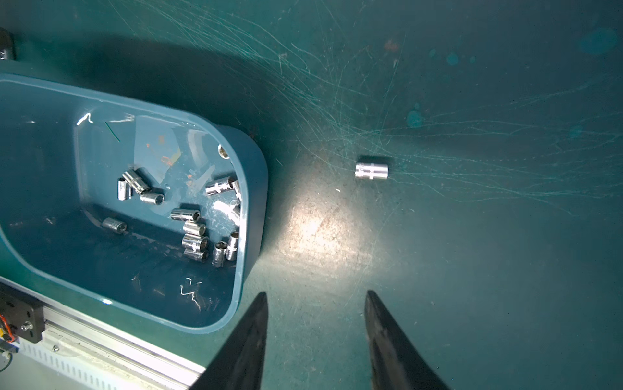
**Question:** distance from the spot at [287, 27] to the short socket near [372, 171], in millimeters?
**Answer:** 128 mm

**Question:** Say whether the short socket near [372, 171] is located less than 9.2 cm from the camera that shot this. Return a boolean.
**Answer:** false

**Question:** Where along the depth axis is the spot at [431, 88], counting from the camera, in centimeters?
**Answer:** 16.6 cm

